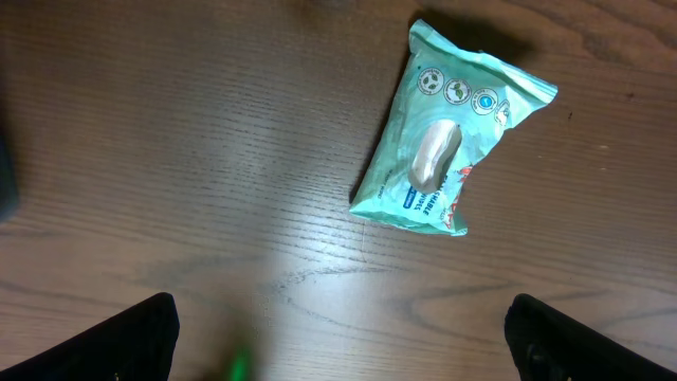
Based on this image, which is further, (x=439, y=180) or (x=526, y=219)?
(x=526, y=219)

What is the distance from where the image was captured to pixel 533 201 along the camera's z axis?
0.26 meters

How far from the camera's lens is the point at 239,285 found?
286 mm

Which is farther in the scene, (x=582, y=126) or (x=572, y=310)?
(x=572, y=310)

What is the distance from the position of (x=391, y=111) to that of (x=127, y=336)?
6.91 inches

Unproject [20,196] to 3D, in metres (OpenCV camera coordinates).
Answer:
(-0.226, 0.003, 0.240)

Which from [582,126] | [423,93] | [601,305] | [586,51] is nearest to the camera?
[423,93]

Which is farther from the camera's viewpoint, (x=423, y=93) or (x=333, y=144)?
(x=333, y=144)

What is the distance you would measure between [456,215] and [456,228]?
0.02m

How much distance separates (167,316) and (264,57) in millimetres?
159

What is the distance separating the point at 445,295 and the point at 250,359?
19.6 cm

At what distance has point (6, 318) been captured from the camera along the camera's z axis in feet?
0.96

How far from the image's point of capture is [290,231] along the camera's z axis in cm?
26.2

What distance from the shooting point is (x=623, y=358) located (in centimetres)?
6.1

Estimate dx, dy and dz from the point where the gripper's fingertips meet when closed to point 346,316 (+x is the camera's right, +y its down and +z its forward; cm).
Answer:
(0.6, 7.9, 21.3)

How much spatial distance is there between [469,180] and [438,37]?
10.5 cm

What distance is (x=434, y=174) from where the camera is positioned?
19.9 cm

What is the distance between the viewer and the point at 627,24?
0.20m

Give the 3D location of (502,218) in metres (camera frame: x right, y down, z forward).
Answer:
(0.125, 0.021, 0.264)

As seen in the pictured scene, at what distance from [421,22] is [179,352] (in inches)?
13.53

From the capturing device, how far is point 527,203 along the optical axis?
258 mm

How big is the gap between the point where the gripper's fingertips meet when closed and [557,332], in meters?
0.05

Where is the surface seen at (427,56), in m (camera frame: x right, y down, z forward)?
(0.047, -0.073, 0.185)

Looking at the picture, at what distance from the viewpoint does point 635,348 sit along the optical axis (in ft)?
1.14

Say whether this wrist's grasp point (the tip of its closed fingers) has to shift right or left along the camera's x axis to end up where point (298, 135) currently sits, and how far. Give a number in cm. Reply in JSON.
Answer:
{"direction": "left", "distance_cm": 2.7}

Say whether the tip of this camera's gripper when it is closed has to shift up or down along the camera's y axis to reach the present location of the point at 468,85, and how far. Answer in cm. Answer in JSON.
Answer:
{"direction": "up", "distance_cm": 9.0}

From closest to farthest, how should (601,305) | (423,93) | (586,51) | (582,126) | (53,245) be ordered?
(423,93) < (586,51) < (582,126) < (53,245) < (601,305)
